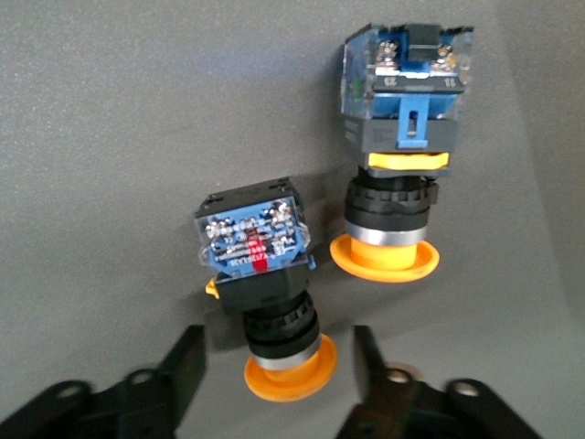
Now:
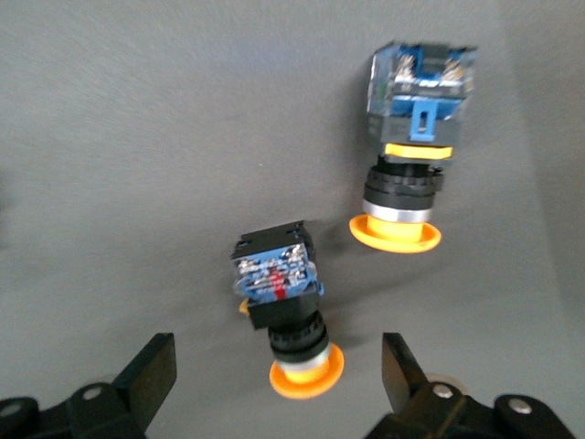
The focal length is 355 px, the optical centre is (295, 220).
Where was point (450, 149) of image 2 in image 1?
[446, 155]
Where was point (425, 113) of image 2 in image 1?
[414, 113]
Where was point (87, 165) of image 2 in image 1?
out of view
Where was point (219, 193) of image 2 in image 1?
[171, 222]
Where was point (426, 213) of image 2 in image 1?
[420, 232]
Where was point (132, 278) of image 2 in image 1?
[75, 329]
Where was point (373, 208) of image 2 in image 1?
[357, 229]
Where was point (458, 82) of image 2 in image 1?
[452, 73]
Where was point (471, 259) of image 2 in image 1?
[469, 272]
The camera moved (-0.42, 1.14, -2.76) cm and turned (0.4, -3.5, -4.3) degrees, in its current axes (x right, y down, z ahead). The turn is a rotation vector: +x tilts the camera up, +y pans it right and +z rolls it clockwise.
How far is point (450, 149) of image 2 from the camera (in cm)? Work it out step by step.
Same point in image 1: (446, 155)
Lens distortion: small
With the camera's turn undone = (446, 155) rotated by (-0.4, 3.5, 4.3) degrees = (477, 168)
Shift in x = 477 − 450 = 27 px
Pixels from centre = 477 − 295 = 182 px
Depth = (focal length × move right − pixels from centre × move ahead) ÷ shift = (355 × (-0.42) − 182 × (-2.76)) ÷ 27 = (-149.1 − (-502.32)) ÷ 27 = 353.22 ÷ 27 = 13.1 cm
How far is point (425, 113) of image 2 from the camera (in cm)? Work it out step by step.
Same point in image 1: (414, 113)
Lens distortion: small
With the camera's turn undone = (414, 113) rotated by (-0.4, 3.5, 4.3) degrees = (446, 123)
Shift in x = 446 − 425 = 21 px
Pixels from centre = 446 − 295 = 151 px
Depth = (focal length × move right − pixels from centre × move ahead) ÷ shift = (355 × (-0.42) − 151 × (-2.76)) ÷ 21 = (-149.1 − (-416.76)) ÷ 21 = 267.66 ÷ 21 = 12.7 cm
